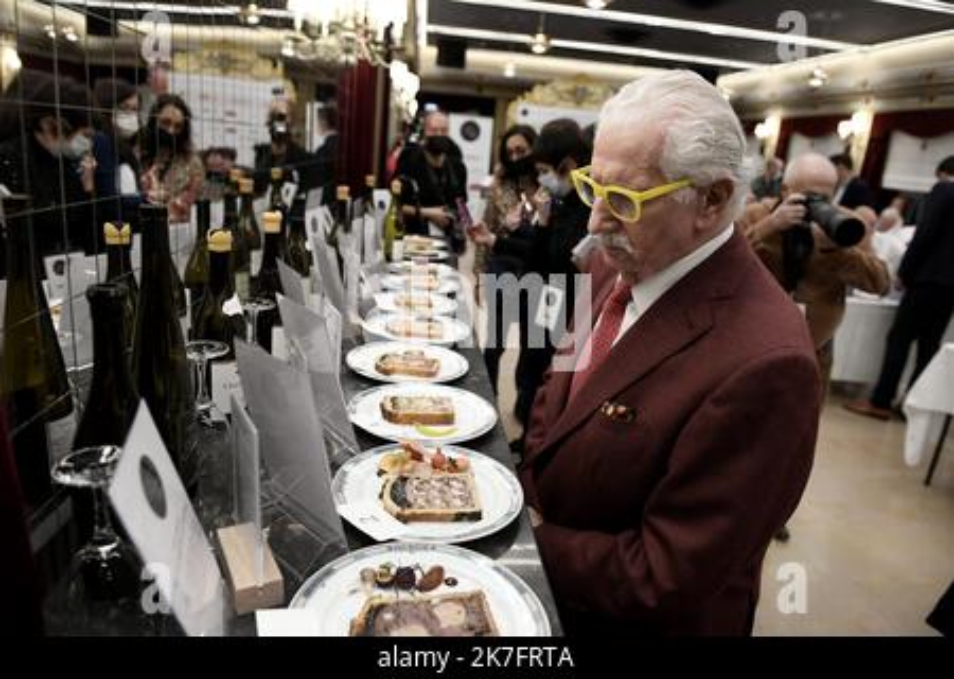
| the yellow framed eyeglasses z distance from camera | 1021 mm. |
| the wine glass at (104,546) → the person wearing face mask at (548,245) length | 1942 mm. |
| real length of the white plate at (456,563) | 225 mm. |
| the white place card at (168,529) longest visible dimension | 195 mm. |
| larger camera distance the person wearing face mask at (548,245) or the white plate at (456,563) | The person wearing face mask. |
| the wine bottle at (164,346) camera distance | 997 mm. |
